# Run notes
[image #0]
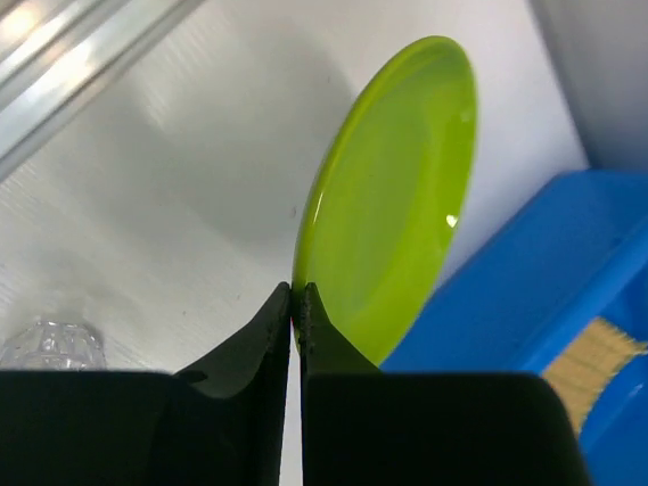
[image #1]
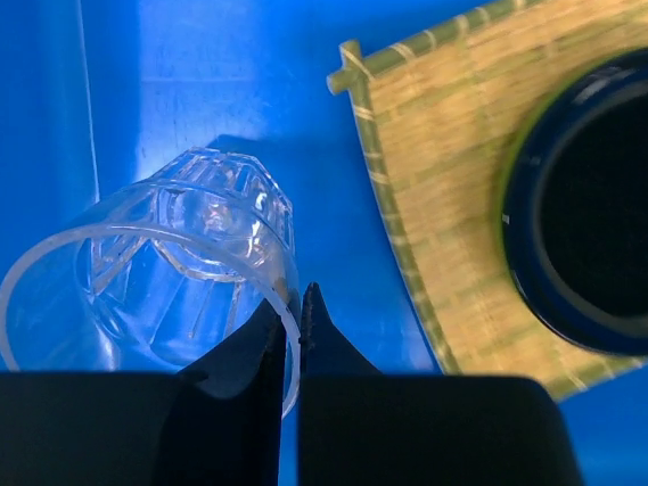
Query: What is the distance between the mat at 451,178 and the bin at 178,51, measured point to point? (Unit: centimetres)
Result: ~14.4 cm
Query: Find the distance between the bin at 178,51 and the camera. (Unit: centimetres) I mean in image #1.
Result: ~20.4 cm
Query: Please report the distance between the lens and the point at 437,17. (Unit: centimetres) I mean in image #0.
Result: ~34.7 cm
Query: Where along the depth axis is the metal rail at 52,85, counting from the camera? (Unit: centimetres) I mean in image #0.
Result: ~25.8 cm
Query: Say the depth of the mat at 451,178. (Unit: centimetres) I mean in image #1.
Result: ~22.3 cm
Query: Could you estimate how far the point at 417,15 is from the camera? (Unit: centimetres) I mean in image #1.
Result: ~20.7 cm
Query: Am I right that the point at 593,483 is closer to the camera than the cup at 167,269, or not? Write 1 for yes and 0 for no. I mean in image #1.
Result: 0
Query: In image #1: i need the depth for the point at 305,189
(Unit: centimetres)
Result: ~22.6 cm
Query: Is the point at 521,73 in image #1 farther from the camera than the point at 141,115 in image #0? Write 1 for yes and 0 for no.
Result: 0
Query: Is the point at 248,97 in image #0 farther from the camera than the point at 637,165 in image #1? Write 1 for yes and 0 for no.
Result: 1
